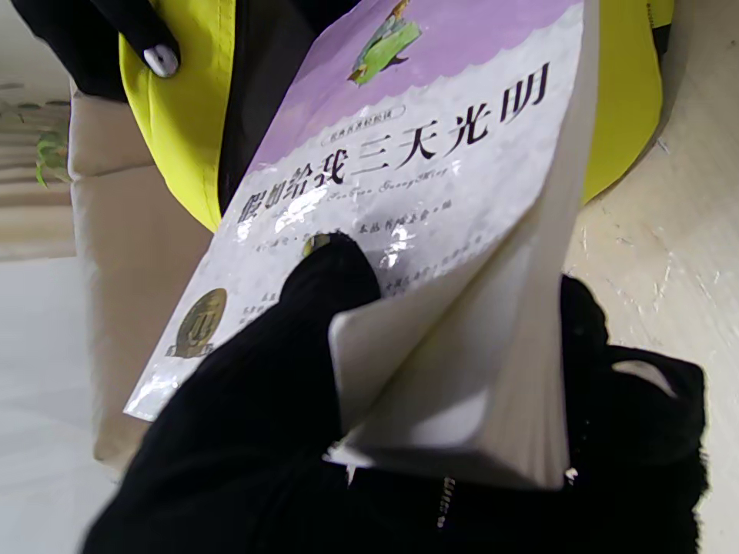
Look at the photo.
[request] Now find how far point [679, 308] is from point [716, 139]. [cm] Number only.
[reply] 8.6
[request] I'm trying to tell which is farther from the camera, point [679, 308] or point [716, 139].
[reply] point [679, 308]
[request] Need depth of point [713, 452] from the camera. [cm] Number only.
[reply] 20.7
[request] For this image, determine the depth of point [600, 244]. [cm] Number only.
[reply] 25.5
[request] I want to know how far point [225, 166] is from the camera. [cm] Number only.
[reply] 28.1
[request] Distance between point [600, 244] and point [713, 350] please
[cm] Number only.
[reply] 8.5
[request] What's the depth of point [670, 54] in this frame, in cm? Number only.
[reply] 19.6
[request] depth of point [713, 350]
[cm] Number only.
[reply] 19.9
